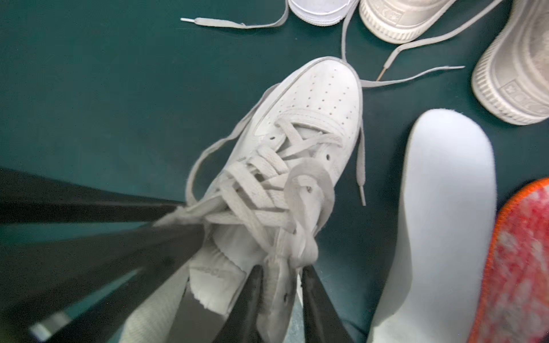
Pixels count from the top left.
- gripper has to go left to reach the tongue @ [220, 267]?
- yes
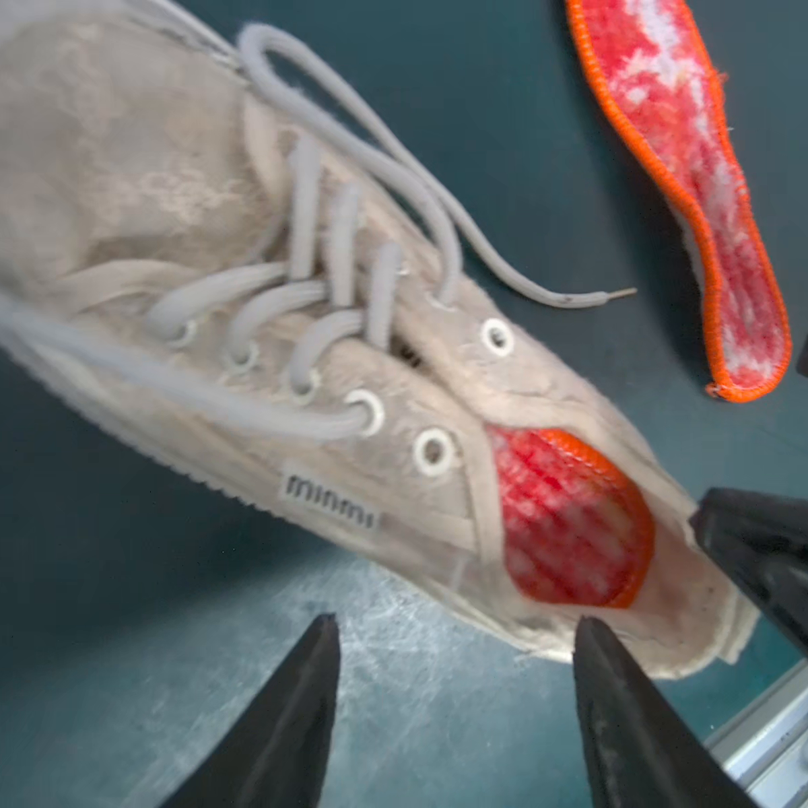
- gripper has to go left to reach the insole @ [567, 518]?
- no
